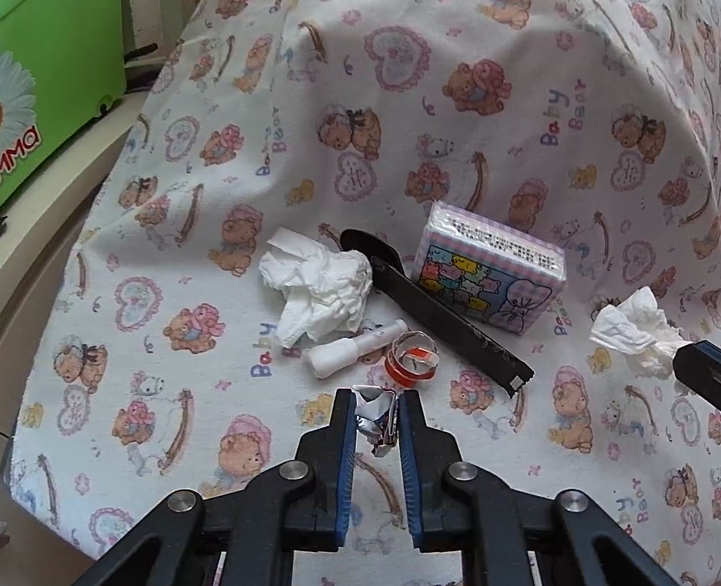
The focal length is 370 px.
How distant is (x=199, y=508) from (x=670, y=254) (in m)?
0.30

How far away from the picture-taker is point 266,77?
193 mm

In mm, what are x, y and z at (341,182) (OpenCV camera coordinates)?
(-11, -63, 203)

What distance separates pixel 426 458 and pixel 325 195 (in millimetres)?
163

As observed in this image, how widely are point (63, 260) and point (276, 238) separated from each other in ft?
0.70

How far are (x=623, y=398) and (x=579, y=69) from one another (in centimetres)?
18.6

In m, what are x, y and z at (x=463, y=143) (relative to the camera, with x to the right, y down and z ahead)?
(0.053, -0.079, 0.175)

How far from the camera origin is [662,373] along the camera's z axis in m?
0.13

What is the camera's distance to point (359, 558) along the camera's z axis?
0.12m

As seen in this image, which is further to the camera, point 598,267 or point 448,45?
point 598,267

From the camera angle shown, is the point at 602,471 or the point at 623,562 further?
the point at 602,471

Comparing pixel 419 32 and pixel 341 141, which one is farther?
pixel 341 141

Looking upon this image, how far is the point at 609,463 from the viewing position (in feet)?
0.48

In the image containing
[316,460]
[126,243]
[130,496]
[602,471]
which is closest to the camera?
[316,460]

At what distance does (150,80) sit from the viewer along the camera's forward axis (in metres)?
0.33

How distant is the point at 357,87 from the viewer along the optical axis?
17.2 cm

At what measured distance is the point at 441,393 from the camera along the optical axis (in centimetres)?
17.0

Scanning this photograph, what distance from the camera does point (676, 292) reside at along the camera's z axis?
0.22 meters

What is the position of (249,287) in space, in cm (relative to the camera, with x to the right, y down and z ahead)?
(-6.2, -0.3, 19.8)

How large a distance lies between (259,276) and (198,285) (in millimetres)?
36

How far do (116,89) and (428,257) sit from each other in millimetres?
390

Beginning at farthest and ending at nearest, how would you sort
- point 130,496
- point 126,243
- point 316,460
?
1. point 126,243
2. point 130,496
3. point 316,460

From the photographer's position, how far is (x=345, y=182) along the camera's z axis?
0.663 feet
